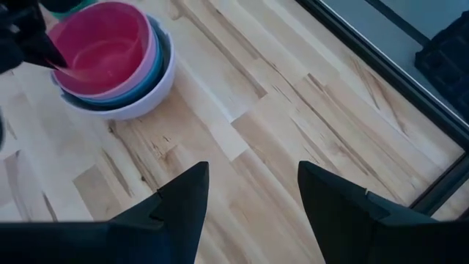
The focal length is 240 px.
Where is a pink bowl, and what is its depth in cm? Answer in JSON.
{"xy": [103, 39], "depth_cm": 37.7}
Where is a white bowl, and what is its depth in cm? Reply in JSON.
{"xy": [134, 110], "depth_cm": 33.5}
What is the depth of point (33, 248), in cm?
3.4
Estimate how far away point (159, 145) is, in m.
0.401
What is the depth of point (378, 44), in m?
1.423
